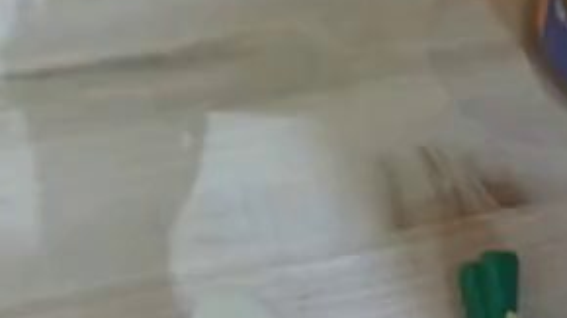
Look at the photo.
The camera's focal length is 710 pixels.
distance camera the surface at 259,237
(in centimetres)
Approximately 37.3 cm.
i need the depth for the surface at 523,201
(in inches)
Approximately 14.3 in.
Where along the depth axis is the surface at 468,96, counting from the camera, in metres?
Approximately 0.394 m.
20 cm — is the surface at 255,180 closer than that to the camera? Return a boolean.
False
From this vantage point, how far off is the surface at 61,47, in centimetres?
Approximately 43.8 cm.
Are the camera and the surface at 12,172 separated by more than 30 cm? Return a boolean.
True
